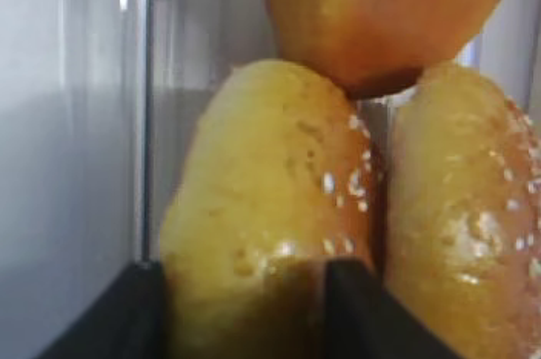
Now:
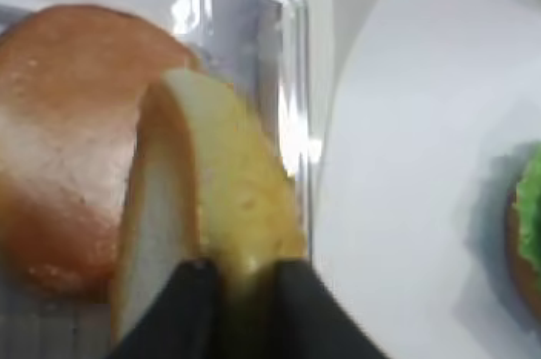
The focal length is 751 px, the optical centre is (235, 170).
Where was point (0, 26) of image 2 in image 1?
out of view
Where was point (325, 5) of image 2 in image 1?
out of view
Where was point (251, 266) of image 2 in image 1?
moved
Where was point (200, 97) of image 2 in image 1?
moved
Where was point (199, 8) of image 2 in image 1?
out of view
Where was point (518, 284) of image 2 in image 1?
out of view
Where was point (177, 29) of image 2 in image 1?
out of view
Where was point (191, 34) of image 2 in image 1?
out of view
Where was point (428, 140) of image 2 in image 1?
out of view
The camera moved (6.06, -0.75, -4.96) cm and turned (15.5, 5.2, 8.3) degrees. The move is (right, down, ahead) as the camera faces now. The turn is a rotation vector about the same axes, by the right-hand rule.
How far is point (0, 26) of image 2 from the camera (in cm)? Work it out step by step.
Match in image 1: out of view, so can't triangulate
Estimated depth ≈ 24.8 cm
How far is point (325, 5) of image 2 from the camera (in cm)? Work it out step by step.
Match in image 1: out of view, so can't triangulate
Estimated depth ≈ 32.4 cm
